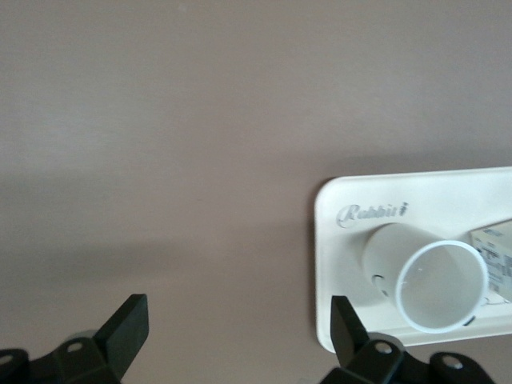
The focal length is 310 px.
[request] how far forward along the approach axis is the tray near (330, 240) relative to the finger tips
Report lengths in meters. Tell me briefly.
[reply] 0.200 m forward.
[request] The cup near (432, 282) — left of the gripper or not?
[reply] No
[request] Distance from the jaw tips to the milk near (496, 258) along the approach axis (meters)? Tell me briefly.
[reply] Something like 0.186 m.
[request] Would the hand remain short of the cup near (432, 282) following a 0.1 m forward move along its axis?
[reply] Yes
